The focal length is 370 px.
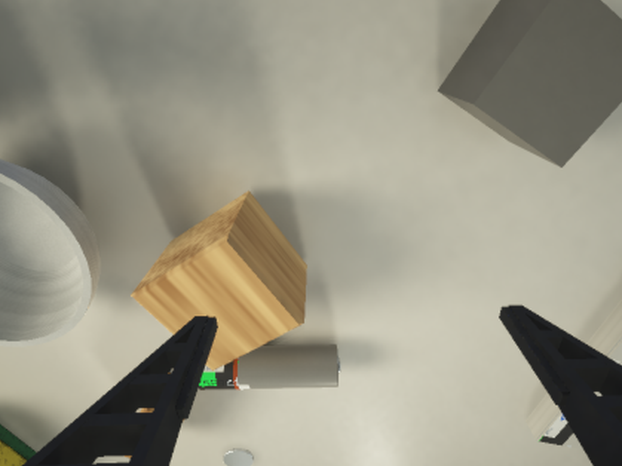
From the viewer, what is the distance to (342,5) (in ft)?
0.430

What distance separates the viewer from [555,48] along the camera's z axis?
0.334 feet

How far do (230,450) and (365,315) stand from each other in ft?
0.439

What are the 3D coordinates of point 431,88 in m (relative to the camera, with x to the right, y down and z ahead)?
(0.047, -0.055, 0.142)

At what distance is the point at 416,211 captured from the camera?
165 millimetres

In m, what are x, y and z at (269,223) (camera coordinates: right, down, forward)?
(-0.017, -0.004, 0.161)

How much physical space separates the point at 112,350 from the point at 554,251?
0.756 feet

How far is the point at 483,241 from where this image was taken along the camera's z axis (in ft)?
0.560

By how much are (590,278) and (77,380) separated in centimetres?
27.7

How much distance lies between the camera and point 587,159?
0.153 m

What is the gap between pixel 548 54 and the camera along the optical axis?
0.103m

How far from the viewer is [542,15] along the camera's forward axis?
0.323 ft

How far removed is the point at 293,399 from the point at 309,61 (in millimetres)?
181

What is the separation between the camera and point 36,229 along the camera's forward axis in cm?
16.8
